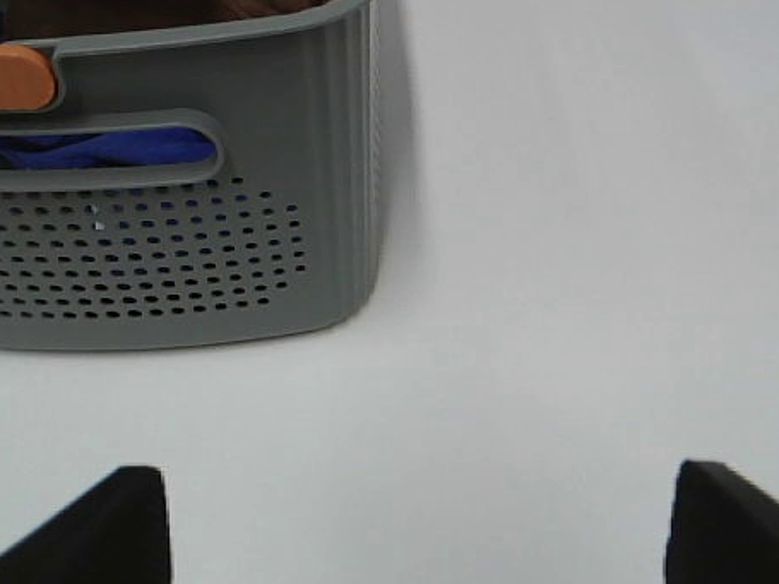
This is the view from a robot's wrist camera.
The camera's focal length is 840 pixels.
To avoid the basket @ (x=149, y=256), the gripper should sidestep right.
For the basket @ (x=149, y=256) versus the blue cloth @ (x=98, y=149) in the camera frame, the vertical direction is down.
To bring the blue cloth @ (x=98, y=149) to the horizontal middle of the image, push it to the right.
